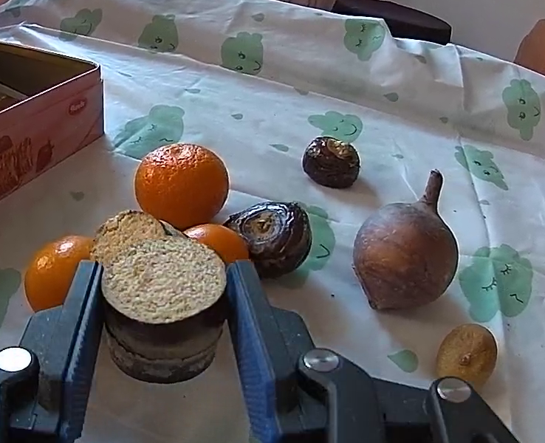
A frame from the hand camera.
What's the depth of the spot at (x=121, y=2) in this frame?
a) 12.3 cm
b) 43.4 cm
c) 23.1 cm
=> b
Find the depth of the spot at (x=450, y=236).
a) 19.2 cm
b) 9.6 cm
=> a
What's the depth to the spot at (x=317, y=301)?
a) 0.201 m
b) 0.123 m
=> a
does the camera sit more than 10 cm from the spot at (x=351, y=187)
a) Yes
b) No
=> a
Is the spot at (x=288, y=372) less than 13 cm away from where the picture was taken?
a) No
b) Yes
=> b
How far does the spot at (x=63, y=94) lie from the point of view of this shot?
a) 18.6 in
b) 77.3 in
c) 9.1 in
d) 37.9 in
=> c
